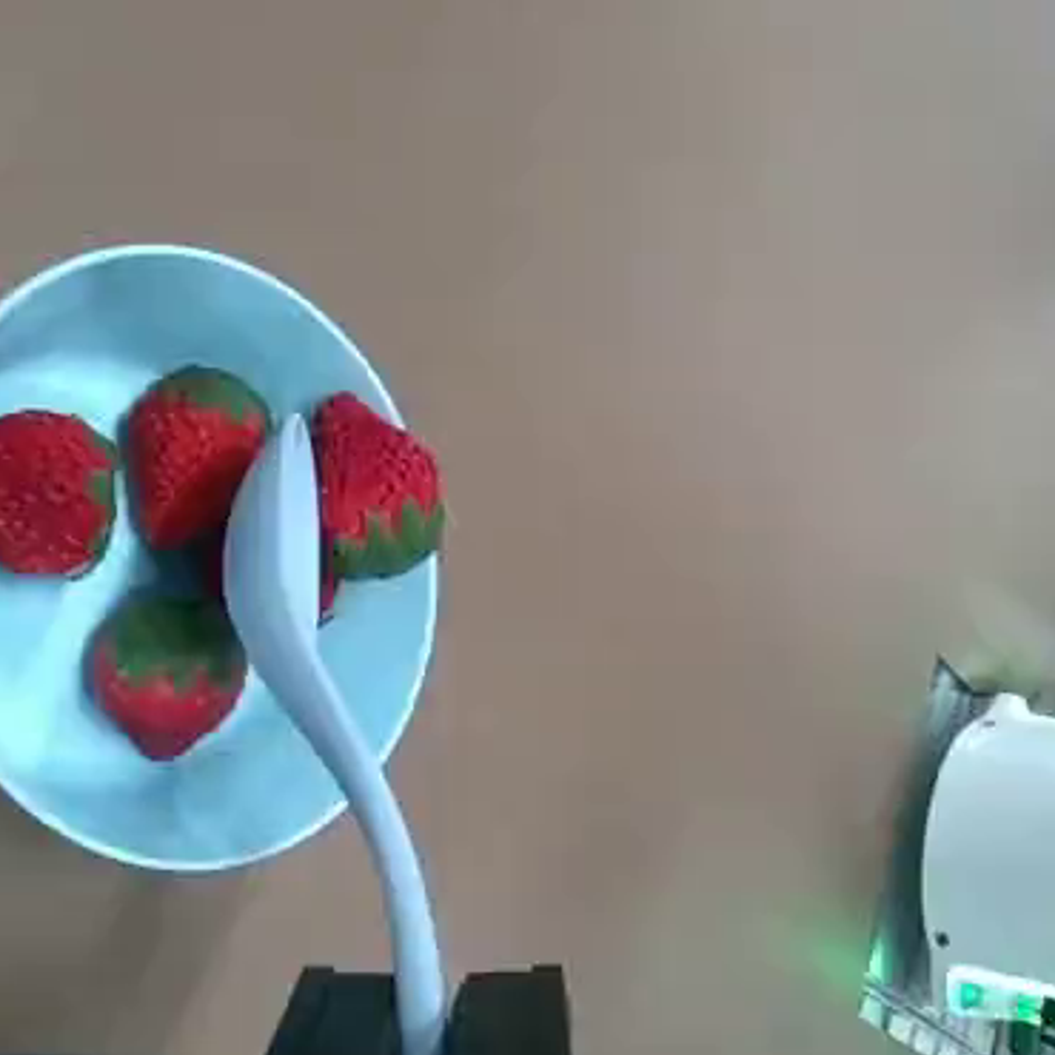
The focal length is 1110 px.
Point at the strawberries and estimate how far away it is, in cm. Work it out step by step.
Pixel: (27, 491)
Edge pixels: (13, 572), (21, 413)
Span in pixels = √((21 - 13)² + (572 - 413)²) = 159 px
True span ≈ 3.0 cm
Distance from the camera = focal length × true span / span in pixels = 1110 × 3.0 / 159 = 20.9 cm
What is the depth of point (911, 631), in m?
0.569
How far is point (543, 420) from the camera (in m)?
0.354
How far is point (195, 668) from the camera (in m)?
0.231
